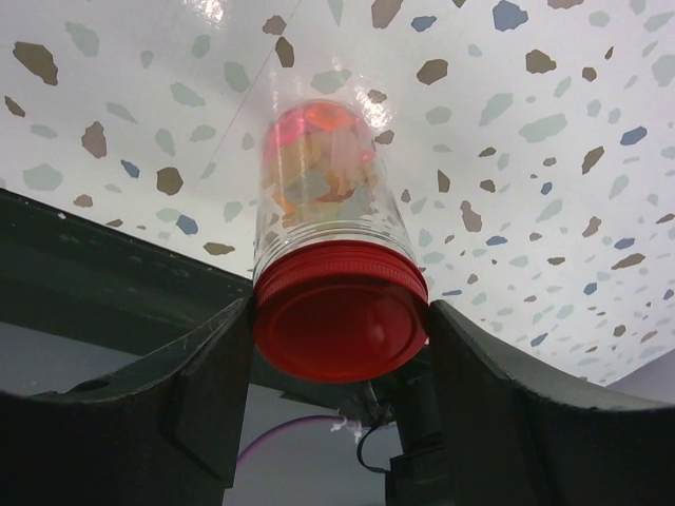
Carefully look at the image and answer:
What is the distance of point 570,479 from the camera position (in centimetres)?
6.0

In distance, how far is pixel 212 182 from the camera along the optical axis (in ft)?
0.789

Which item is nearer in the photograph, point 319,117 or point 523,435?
point 523,435

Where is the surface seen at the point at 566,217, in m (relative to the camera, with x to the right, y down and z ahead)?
(0.158, -0.030, 0.295)

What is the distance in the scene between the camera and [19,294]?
0.890 ft

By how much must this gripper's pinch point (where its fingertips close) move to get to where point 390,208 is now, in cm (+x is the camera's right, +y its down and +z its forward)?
(1.9, -3.8, 1.4)

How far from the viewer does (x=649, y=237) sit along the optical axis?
320 millimetres

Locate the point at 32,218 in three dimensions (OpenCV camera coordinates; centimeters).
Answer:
(-18.2, -2.4, 23.8)

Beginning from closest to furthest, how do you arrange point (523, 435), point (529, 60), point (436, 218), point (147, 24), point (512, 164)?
point (523, 435), point (147, 24), point (529, 60), point (512, 164), point (436, 218)

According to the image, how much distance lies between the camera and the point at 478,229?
0.292m

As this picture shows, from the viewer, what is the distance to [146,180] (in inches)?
9.22

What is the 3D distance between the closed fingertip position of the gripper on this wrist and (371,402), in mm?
289

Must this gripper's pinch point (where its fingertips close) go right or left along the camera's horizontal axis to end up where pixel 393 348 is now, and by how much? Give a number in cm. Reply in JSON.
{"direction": "right", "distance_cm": 1.9}

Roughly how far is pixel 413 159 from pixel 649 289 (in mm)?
275

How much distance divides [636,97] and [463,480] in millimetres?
242

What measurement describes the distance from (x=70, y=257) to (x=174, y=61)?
5.74 inches

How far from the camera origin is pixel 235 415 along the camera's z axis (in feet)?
0.390

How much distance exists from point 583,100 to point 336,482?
1.677ft

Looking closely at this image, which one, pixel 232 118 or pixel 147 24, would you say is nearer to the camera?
pixel 147 24

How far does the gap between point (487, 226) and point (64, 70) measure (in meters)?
0.259

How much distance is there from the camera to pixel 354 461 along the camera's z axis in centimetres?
52.9

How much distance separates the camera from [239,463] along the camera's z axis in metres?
0.456

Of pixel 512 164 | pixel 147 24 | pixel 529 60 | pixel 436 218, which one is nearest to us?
pixel 147 24

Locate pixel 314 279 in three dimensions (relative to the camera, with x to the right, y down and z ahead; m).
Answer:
(-0.009, 0.006, 0.125)

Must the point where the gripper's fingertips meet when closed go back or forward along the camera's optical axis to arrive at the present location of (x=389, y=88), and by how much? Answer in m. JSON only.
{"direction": "forward", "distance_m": 0.066}

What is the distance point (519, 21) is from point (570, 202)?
0.442 feet

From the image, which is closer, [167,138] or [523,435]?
[523,435]
